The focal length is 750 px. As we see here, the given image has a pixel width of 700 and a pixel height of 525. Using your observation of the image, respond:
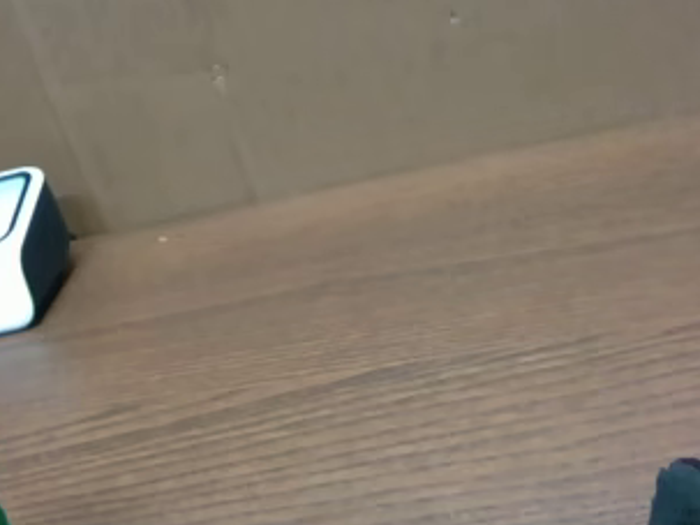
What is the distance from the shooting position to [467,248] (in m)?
0.50

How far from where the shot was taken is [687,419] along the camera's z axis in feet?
1.10

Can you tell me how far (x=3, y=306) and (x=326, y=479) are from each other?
31.8 centimetres

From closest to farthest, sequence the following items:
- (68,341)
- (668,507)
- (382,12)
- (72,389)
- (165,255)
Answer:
(668,507), (72,389), (68,341), (382,12), (165,255)

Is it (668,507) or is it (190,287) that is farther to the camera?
(190,287)

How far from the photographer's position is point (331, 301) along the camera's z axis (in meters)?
0.48

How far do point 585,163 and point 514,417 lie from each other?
267 millimetres

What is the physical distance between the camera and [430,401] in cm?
38.2

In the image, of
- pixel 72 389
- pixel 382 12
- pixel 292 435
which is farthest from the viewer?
pixel 382 12

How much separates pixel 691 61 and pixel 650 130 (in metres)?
0.06

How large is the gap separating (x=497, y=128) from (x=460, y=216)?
11.0 cm

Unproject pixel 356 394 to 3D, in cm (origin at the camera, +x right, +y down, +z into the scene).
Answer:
(0.3, 6.9, 40.1)

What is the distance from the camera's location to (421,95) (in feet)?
1.97

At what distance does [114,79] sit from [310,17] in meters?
0.18

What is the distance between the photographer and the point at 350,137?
62.2 cm

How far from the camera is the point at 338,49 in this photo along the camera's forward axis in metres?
0.58

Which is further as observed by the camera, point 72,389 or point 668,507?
point 72,389

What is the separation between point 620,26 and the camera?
0.56 meters

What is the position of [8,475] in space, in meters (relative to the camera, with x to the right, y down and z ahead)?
(-0.191, 0.118, 0.410)

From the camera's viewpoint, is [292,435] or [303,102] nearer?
[292,435]

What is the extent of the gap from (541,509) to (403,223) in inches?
10.88

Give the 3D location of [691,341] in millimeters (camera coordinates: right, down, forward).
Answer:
(164, 37, 375)

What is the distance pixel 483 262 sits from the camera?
1.575ft
